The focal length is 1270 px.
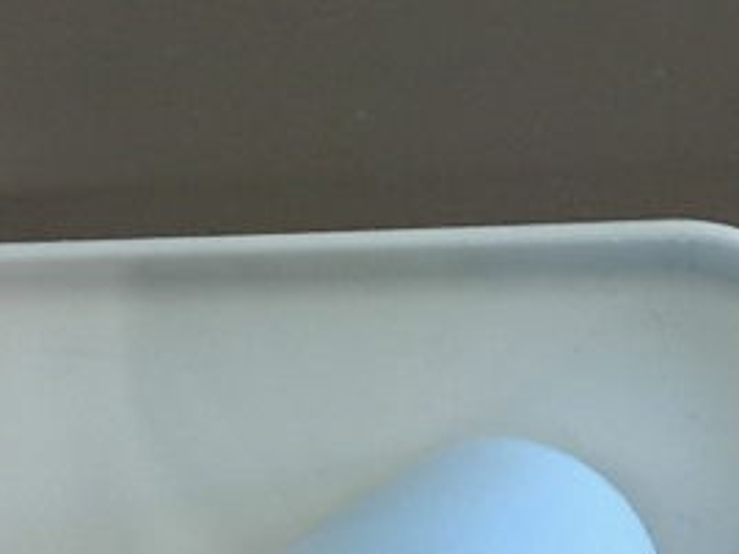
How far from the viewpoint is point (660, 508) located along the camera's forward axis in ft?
0.757

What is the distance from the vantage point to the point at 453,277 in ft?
0.772

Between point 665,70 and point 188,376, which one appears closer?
point 665,70

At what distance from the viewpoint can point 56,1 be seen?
0.827ft

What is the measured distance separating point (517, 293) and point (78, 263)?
87mm

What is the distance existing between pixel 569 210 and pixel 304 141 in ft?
0.171

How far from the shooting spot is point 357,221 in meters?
0.242

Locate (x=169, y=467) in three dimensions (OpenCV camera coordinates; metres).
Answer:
(-0.038, 0.037, 0.259)

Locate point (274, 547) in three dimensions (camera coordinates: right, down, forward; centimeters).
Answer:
(-1.8, 5.1, 25.5)

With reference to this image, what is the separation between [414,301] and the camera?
0.238 m

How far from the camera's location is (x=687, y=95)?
8.66 inches

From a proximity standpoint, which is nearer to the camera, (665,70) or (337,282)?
(665,70)

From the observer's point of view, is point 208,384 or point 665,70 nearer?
point 665,70

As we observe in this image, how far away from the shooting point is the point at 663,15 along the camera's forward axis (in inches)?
8.61

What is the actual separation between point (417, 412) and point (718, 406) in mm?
55

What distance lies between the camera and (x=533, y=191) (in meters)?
0.231

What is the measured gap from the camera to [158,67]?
9.78 inches

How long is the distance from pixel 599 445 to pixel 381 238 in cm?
5.5

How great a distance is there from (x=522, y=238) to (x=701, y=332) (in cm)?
3.6

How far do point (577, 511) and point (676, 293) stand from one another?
0.041 metres

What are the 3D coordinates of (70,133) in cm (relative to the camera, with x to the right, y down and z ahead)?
(-5.8, -2.8, 25.6)
